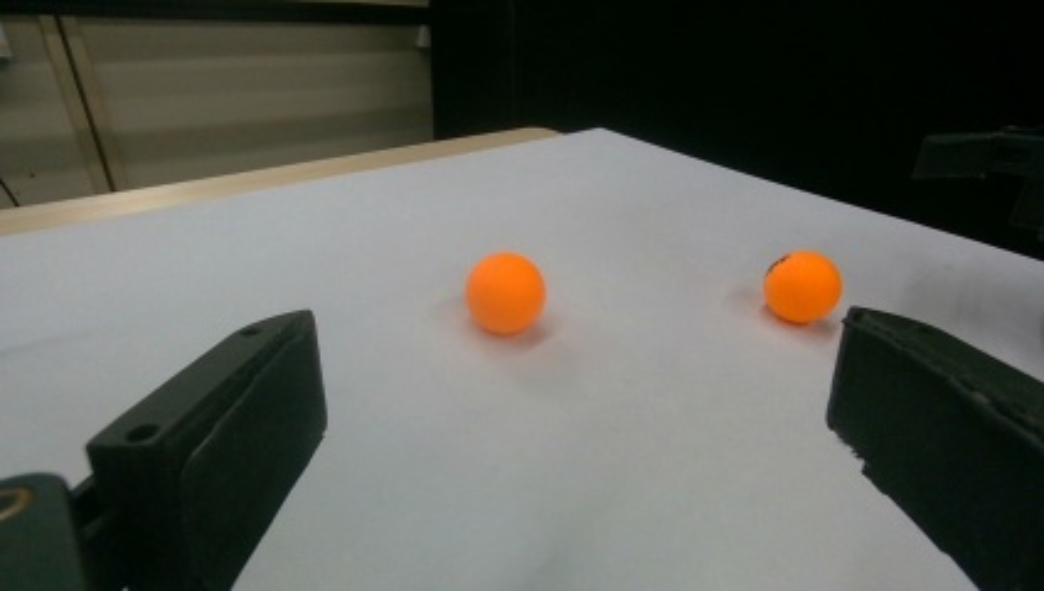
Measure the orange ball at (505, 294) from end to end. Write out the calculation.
Physical size ~ 3.8 cm
Edge pixels: (505, 254), (505, 333)
Size in pixels = 333 - 254 = 79 px
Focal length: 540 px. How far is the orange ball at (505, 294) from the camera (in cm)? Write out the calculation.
Distance from the camera = focal length * physical size / size in pixels = 540 * 3.8 / 79 = 26.0 cm
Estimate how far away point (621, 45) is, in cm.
107.5
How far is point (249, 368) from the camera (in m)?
0.069
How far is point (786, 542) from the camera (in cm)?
18.3
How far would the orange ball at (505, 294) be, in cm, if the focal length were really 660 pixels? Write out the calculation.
Distance from the camera = focal length * physical size / size in pixels = 660 * 3.8 / 79 = 31.7 cm
